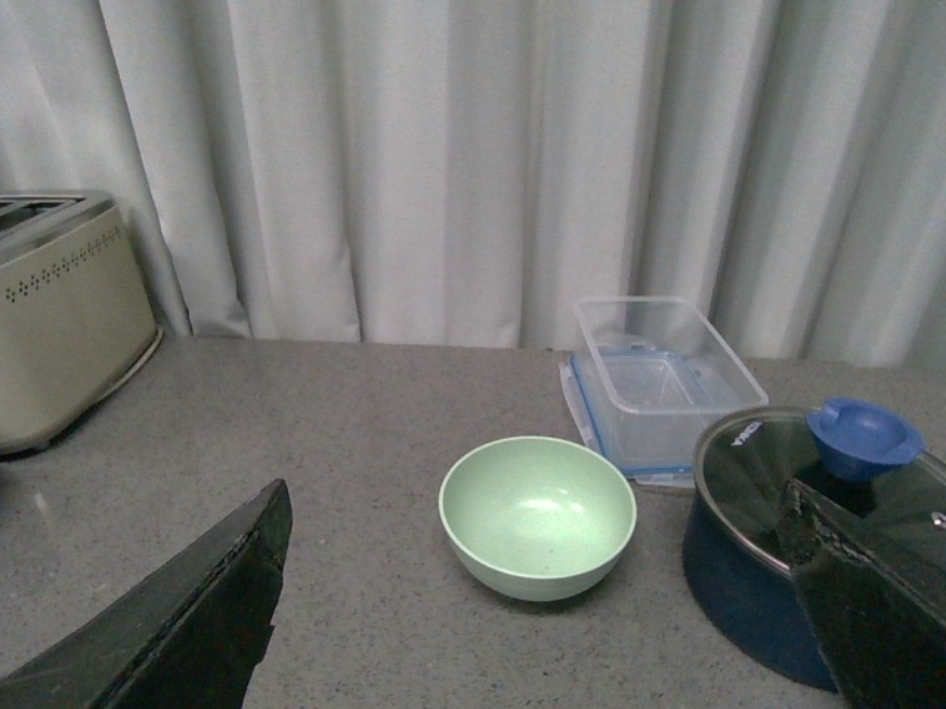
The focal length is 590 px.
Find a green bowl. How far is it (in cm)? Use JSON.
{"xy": [537, 510], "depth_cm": 45.9}
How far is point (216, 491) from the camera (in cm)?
49.8
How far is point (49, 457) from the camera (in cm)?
54.3
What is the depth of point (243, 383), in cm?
64.9
